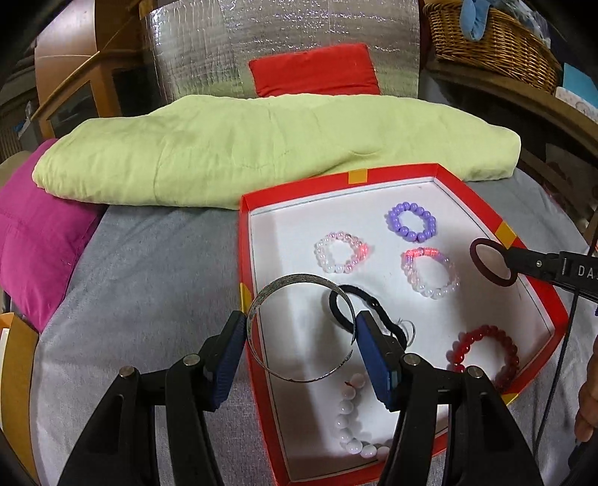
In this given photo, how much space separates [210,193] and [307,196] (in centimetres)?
11.4

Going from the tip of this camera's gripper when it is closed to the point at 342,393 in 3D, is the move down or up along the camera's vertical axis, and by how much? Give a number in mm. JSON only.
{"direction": "down", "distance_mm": 50}

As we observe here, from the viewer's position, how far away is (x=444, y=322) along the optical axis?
14.4 centimetres

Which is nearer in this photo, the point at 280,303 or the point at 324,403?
the point at 324,403

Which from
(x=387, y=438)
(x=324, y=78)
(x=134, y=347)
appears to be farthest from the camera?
(x=324, y=78)

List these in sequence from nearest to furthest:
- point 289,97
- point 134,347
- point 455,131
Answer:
point 134,347 < point 455,131 < point 289,97

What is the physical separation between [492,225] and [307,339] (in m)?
0.23

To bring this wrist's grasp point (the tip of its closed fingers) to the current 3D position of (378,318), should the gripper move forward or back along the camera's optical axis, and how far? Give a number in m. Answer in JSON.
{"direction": "forward", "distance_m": 0.023}

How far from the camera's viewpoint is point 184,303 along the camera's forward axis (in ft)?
0.61

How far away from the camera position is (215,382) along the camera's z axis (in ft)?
0.23

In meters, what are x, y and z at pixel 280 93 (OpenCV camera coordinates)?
(-0.059, -0.525, 0.601)

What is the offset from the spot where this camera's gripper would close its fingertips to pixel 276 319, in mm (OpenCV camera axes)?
(-17, 12, 36)

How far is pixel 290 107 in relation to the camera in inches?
12.34

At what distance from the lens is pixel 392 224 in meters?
0.21

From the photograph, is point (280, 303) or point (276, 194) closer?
point (280, 303)

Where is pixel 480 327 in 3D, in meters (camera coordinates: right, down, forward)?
(0.140, 0.054, 0.129)

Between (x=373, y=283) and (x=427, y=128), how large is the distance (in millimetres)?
291

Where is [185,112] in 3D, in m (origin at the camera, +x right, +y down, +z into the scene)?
(-0.228, -0.291, 0.355)

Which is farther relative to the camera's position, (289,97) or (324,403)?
(289,97)

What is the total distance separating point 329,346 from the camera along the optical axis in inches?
5.80

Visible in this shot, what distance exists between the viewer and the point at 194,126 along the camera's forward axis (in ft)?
0.91

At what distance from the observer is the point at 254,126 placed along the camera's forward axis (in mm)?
266

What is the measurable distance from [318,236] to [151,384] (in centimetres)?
18.6

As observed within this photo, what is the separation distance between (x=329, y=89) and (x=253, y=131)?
0.50 metres

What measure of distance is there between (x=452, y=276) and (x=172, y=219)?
32.8 cm

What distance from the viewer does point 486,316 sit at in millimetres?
139

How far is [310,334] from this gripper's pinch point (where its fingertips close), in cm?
3.3
